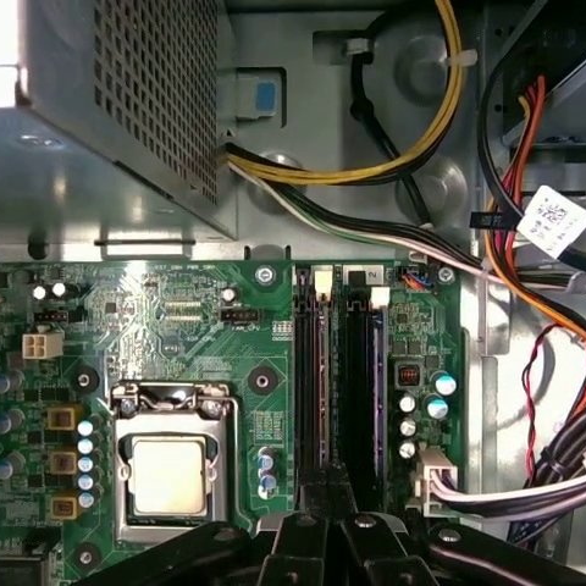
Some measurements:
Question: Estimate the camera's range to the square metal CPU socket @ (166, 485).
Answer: ~7.6 in.

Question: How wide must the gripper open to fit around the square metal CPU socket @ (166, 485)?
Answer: ~1.2 in.

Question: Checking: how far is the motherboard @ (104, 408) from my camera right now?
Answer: ~7.9 in.

